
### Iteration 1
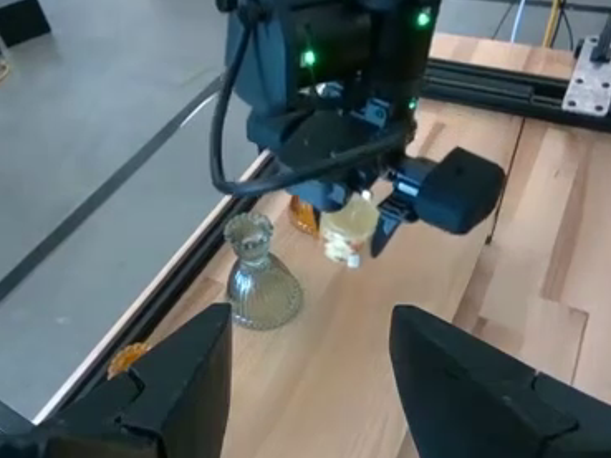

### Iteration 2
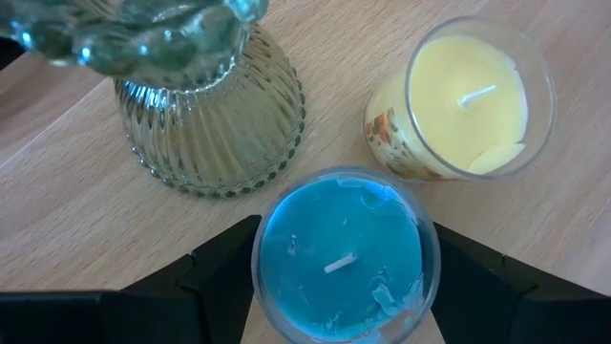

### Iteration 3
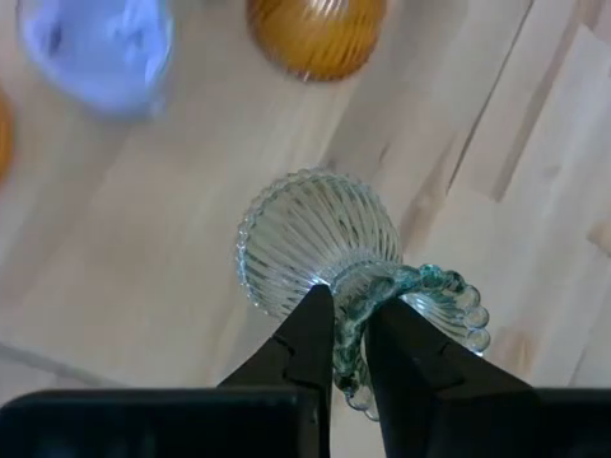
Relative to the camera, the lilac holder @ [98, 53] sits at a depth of 6.1 inches.
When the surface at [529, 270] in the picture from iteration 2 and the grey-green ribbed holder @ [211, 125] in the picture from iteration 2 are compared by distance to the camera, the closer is the surface at [529, 270] in the picture from iteration 2.
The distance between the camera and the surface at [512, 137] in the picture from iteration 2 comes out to 4.0 inches.
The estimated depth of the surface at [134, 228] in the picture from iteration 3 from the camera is 7.6 inches.
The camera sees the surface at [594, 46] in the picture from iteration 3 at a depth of 12.4 inches.
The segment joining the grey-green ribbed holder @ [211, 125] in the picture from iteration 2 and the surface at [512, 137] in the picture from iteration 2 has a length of 3.8 inches.
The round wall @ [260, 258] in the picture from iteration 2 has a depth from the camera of 3.1 inches.
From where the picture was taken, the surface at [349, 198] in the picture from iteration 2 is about 3.2 inches away.
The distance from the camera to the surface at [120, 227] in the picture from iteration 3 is 7.6 inches.
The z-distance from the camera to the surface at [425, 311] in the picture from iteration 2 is 3.0 inches.
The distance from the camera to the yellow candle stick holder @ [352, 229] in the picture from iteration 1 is 16.7 inches.
